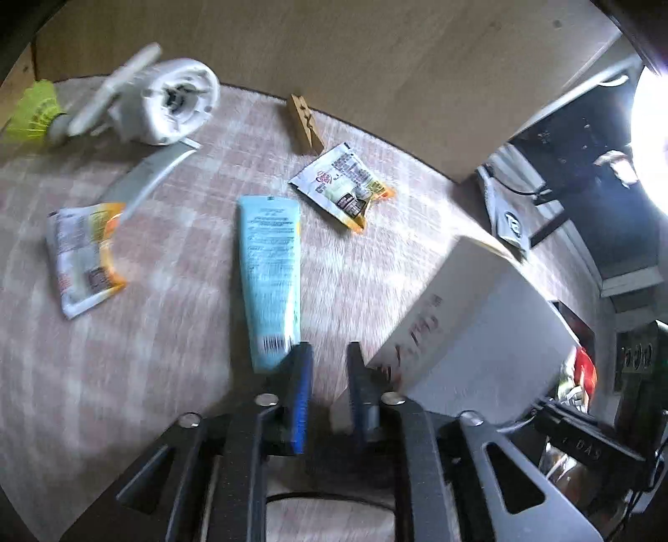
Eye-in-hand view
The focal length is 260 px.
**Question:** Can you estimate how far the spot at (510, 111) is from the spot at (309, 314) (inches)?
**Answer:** Approximately 9.4 inches.

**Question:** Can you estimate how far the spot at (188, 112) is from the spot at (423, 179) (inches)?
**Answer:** Approximately 7.7 inches.

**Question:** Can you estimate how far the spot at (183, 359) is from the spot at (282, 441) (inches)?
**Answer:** Approximately 3.2 inches.

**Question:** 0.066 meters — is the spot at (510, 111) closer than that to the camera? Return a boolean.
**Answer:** false

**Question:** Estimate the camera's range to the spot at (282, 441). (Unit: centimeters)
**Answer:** I'd say 6.0 centimeters.

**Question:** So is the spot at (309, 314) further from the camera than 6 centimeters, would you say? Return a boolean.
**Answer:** true

